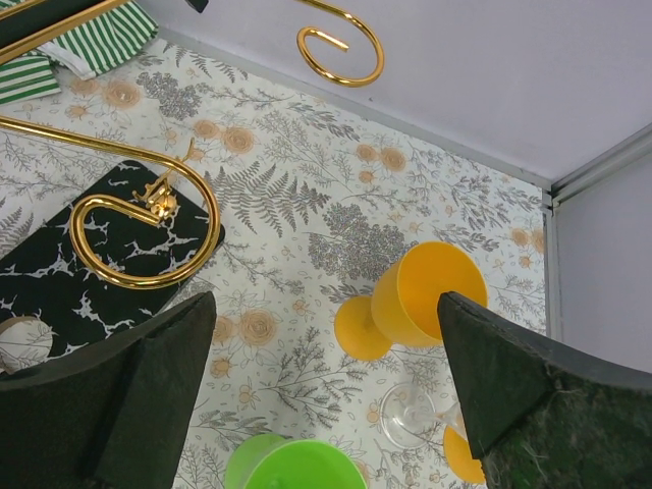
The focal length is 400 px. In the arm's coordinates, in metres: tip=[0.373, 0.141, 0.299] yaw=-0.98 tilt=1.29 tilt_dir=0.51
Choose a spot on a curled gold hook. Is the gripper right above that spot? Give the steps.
Curled gold hook: at (309, 31)
Spot straight below the gripper: (250, 375)
Error right in the image ≈ -0.009 m (measured in the arm's xy plane; from this camera angle, the point appears right of the landing spot)
Error up in the image ≈ 0.155 m
Image right, in the arm's axes = (cos(yaw), sin(yaw)) = (cos(-0.98), sin(-0.98)) = (0.557, -0.830)
Image up, in the arm's axes = (-sin(yaw), cos(yaw)) = (0.830, 0.557)
Move = error right × image right + error up × image up = -0.009 × (0.557, -0.830) + 0.155 × (0.830, 0.557) = (0.124, 0.094) m
Target = tip + move = (0.373, 0.141) + (0.124, 0.094) = (0.497, 0.235) m
Distance to move = √(0.124² + 0.094²) = 0.156 m
Lined up (within 0.02 m)? 0.156 ≥ 0.02, so no
